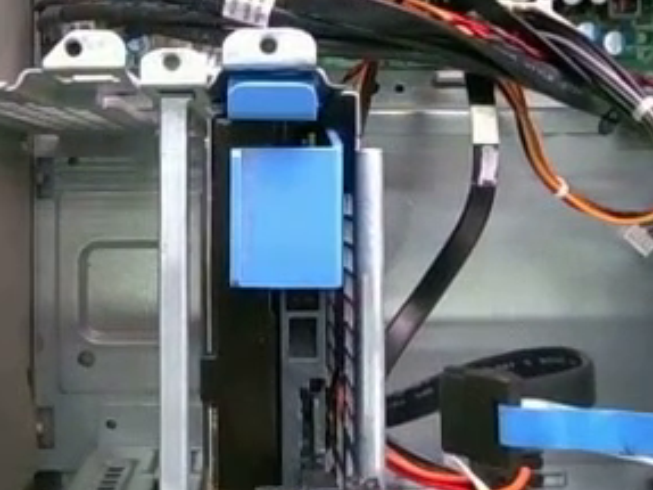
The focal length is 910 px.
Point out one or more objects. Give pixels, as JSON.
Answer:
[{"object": "red-and-yellow disk wire", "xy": [467, 488]}]

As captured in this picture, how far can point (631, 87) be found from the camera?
247mm

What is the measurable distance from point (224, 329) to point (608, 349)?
0.206 metres

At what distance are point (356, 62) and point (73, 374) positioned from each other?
0.148 metres

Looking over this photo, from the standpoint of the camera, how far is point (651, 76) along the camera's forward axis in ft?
1.039

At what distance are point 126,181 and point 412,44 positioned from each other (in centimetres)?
12.2

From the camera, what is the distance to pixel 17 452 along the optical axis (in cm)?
28.0

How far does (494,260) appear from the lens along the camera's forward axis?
13.04 inches

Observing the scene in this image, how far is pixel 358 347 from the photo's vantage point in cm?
18.0

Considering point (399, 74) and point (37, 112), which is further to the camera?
point (399, 74)

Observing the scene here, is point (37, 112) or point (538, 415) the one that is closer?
point (538, 415)

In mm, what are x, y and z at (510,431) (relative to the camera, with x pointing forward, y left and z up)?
(143, -28, -28)

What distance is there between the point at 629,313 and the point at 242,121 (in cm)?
21.6

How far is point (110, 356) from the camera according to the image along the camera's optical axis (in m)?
0.316

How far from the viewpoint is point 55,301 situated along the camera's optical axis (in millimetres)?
313

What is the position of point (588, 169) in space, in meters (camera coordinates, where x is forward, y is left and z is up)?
(0.330, -0.094, 0.027)

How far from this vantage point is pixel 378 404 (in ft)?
0.597

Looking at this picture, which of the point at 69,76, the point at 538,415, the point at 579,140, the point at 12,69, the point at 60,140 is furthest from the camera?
the point at 579,140
